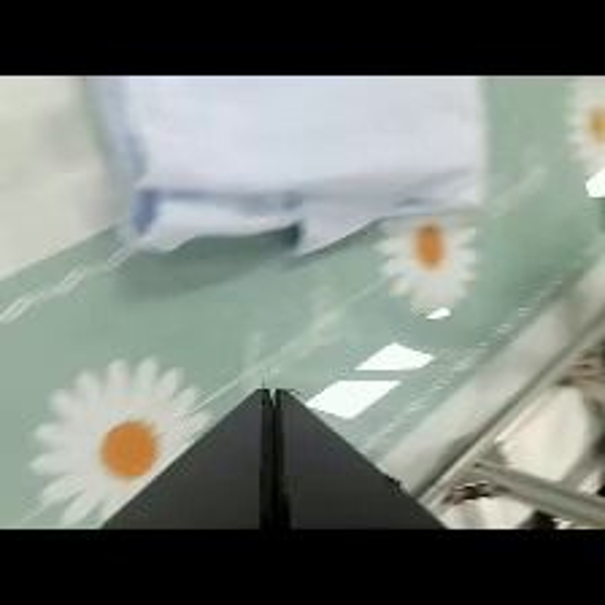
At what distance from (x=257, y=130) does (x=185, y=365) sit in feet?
0.561

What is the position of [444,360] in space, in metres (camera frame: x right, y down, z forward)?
(0.143, 0.042, 0.570)

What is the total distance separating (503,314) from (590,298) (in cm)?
14.9

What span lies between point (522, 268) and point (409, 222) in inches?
6.28

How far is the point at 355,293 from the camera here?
50.8cm

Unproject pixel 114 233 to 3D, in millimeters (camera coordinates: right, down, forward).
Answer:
(-102, -49, 396)

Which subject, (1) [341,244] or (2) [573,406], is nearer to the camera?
(1) [341,244]

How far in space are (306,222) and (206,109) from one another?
0.356 ft

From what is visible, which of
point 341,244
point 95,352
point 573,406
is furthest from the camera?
point 573,406

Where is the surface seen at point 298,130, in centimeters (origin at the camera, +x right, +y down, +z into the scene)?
(1.2, -13.3, 47.3)

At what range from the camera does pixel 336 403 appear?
1.643ft

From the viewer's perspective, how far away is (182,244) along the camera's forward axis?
0.422m

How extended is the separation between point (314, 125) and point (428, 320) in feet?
0.631

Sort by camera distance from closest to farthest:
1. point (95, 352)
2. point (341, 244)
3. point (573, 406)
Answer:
point (95, 352) → point (341, 244) → point (573, 406)

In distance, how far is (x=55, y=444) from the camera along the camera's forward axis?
38.1cm

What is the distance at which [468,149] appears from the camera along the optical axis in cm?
57.0

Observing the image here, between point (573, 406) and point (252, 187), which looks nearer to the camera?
point (252, 187)

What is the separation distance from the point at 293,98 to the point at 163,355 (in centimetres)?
20.8

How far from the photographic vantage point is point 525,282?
2.083ft

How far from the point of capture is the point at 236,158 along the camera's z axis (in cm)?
44.4

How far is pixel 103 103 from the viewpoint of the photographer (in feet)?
1.281

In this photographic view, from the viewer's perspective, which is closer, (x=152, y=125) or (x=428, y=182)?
(x=152, y=125)

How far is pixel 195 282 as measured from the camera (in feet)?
1.406
